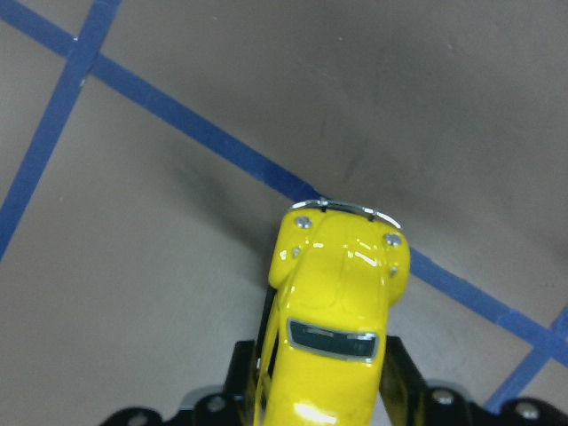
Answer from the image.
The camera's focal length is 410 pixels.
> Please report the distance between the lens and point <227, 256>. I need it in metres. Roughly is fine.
Around 0.19 metres.
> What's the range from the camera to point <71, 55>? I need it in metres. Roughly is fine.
Its depth is about 0.17 metres.
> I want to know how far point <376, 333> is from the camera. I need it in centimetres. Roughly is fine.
The camera is 13 centimetres from point <376, 333>.
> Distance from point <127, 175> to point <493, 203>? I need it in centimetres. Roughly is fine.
The distance is about 16 centimetres.
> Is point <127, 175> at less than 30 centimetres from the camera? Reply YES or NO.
YES
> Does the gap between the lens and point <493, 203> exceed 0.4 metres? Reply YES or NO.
NO
